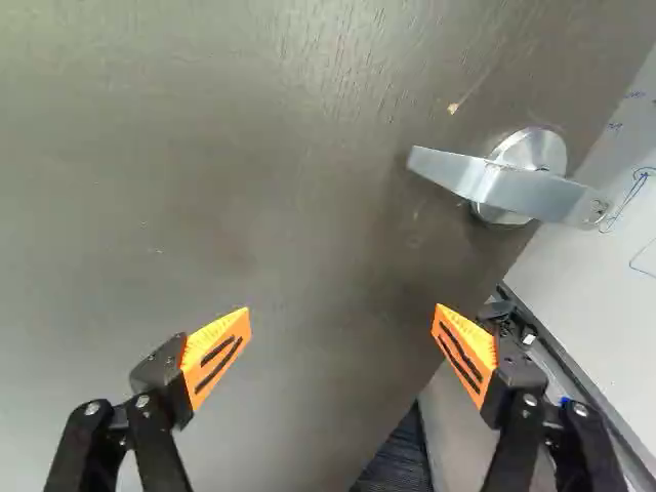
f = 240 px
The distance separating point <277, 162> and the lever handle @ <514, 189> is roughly 138 millimeters.
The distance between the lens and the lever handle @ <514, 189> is 134 millimeters.
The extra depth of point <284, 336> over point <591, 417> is 140 millimeters.
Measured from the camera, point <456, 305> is 282 millimeters away.
